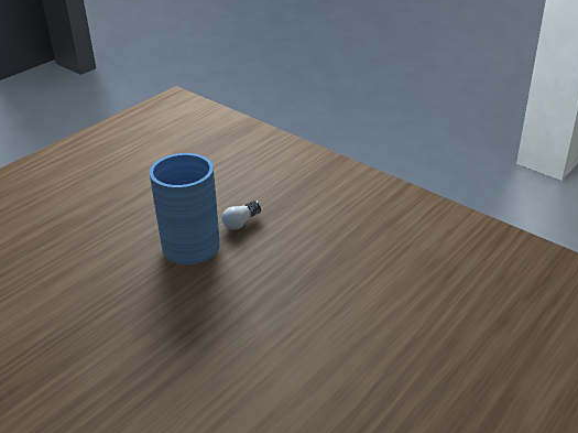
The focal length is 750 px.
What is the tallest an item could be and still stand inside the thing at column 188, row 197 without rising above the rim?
7.1 centimetres

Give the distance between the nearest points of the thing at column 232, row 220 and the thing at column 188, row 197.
0.8 centimetres

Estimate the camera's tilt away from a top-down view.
53 degrees

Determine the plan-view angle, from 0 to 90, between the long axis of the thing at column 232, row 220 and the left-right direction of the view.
41 degrees

